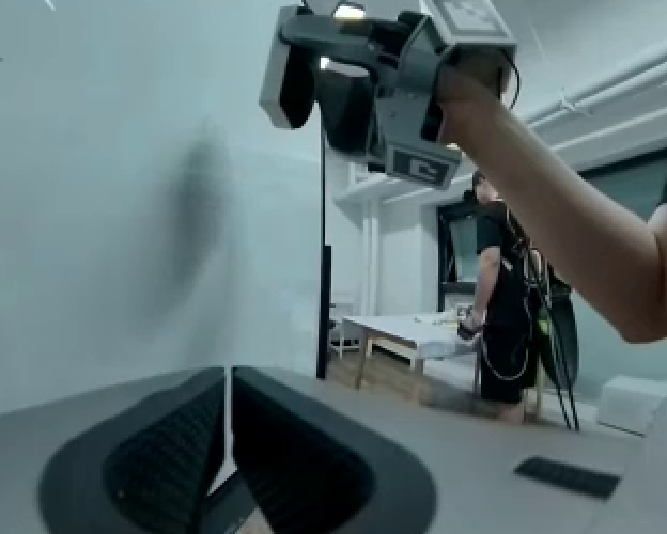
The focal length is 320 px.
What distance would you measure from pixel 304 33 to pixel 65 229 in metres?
0.243

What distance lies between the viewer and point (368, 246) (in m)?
4.255

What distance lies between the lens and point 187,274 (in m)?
0.249

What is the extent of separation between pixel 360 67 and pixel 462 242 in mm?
3753

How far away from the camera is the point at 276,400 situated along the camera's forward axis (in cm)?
9.0

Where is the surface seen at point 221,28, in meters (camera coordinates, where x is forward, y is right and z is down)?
(0.280, -0.108, -0.262)

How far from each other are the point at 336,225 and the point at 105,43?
164.13 inches

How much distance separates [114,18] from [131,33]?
18 millimetres

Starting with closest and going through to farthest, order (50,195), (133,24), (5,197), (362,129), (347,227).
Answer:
(5,197) < (50,195) < (133,24) < (362,129) < (347,227)

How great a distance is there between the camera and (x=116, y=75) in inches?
6.12

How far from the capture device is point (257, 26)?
371 millimetres

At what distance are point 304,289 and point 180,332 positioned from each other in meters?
0.351

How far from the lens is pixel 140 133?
0.603ft

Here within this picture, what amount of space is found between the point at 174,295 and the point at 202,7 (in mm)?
289

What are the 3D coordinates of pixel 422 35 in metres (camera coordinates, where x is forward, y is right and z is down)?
(0.220, 0.080, -0.173)

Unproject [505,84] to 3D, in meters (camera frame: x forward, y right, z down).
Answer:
(0.268, 0.166, -0.155)

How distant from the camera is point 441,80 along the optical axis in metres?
0.237

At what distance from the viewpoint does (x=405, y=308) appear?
381.1 cm

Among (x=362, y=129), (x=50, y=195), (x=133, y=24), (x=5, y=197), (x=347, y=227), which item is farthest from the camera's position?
(x=347, y=227)

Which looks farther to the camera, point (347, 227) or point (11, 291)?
point (347, 227)

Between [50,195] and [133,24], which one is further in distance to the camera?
[133,24]

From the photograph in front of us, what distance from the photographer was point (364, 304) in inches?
164.70

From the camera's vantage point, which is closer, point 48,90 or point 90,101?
point 48,90
